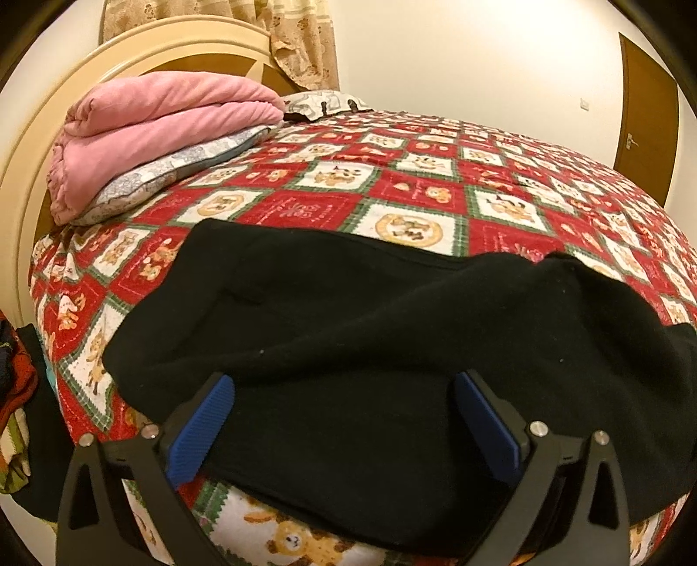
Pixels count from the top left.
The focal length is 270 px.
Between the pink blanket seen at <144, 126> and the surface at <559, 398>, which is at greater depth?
Ranking the pink blanket seen at <144, 126> and the surface at <559, 398> by depth, the farther comes out as the pink blanket seen at <144, 126>.
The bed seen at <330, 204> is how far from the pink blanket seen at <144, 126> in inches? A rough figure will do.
Between the pink blanket seen at <144, 126> and the bed seen at <330, 204>, the distance is 14 inches.
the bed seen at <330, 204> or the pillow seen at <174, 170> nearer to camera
Between the bed seen at <330, 204> and the pillow seen at <174, 170>, the one that comes first in depth is the bed.
